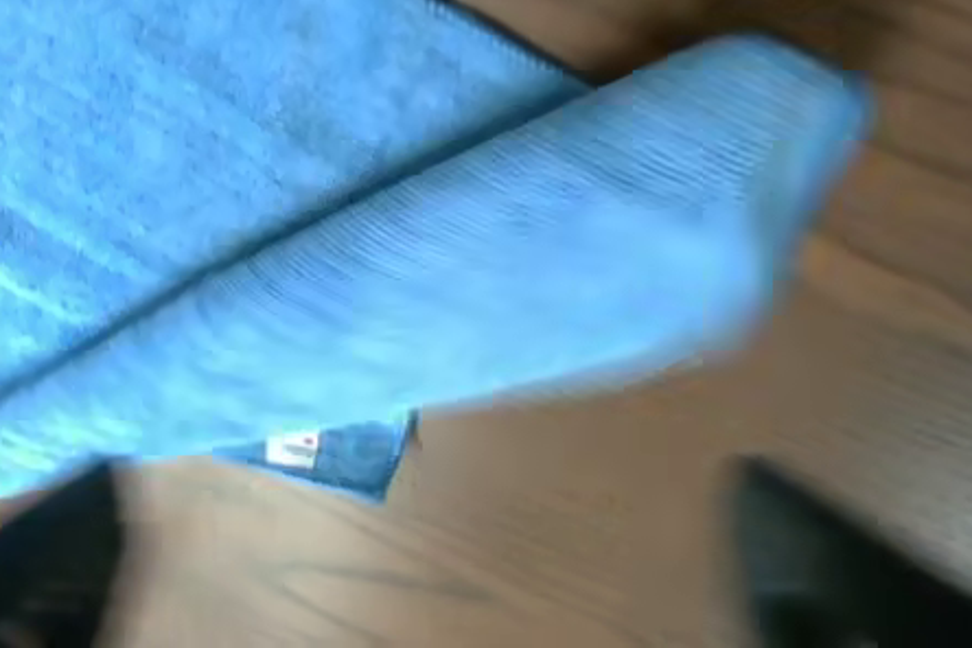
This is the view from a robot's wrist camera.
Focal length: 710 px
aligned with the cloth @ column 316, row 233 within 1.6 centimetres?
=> no
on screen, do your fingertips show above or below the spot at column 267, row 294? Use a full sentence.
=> The fingertips appear below the spot at column 267, row 294 in the picture.
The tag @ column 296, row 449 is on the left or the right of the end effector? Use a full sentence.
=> Compared with the jaws, the tag @ column 296, row 449 is off to the left.
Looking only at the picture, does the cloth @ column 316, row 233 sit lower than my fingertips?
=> No.
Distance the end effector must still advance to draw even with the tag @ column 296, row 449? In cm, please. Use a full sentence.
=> The gripper's remaining advance to be level with the tag @ column 296, row 449 is 14.9 centimetres.
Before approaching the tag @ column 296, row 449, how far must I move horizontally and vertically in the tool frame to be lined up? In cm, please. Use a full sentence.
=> To center the tag @ column 296, row 449 on the tool axis, the gripper moves 4.8 centimetres to the left and 11.5 centimetres down.
